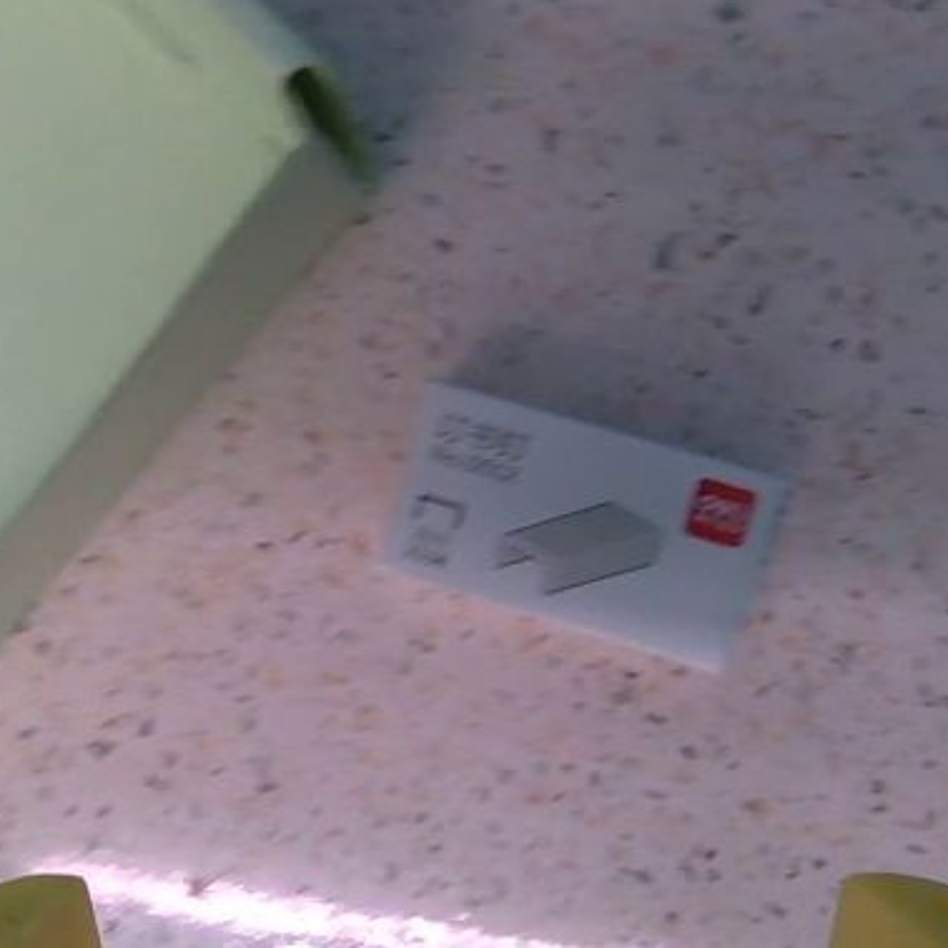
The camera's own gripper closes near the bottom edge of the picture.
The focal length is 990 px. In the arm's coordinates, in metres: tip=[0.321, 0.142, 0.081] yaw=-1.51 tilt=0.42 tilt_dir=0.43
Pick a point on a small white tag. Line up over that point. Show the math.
Small white tag: pixel (583, 522)
Spot straight below the gripper: (528, 737)
Error right in the picture ≈ 0.009 m
Error up in the picture ≈ 0.036 m
Picture right, in the arm's axes = (cos(yaw), sin(yaw)) = (cos(-1.51), sin(-1.51)) = (0.061, -0.998)
Picture up, in the arm's axes = (-sin(yaw), cos(yaw)) = (0.998, 0.061)
Move = error right · picture right + error up · picture up = 0.009 · (0.061, -0.998) + 0.036 · (0.998, 0.061) = (0.036, -0.007) m
Goal = tip + move = (0.321, 0.142) + (0.036, -0.007) = (0.357, 0.135) m
Length of the move = √(0.036² + (-0.007)²) = 0.037 m
Lined up to begin with (within 0.02 m)? 0.037 ≥ 0.02, so no
